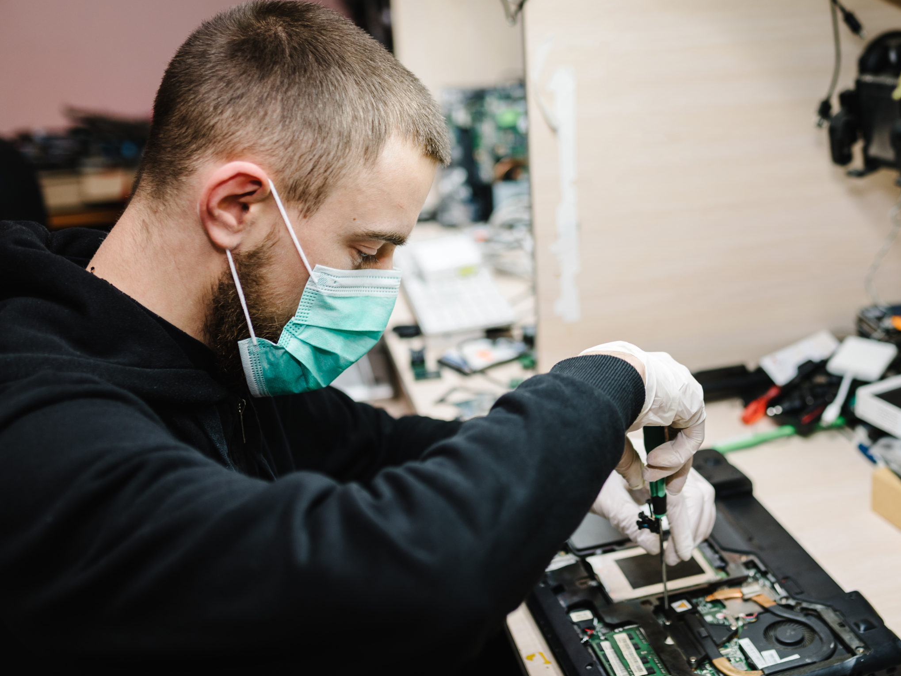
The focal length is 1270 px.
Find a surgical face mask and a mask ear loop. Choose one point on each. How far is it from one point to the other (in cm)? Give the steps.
Surgical face mask: pixel (318, 325), depth ≈ 85.7 cm
Mask ear loop: pixel (289, 227), depth ≈ 80.0 cm
Gap in the image plane ≈ 6.2 cm
Depth gap = 85.7 - 80.0 = 5.7 cm
Total distance = √(gap in the image plane² + depth gap²) = √(6.2² + 5.7²) = 8.4 cm
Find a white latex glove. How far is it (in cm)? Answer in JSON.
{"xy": [667, 410], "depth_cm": 82.3}
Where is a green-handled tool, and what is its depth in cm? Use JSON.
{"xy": [658, 497], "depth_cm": 86.9}
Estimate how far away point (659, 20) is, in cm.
114.2
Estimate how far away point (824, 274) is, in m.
1.269
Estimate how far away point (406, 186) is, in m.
0.820
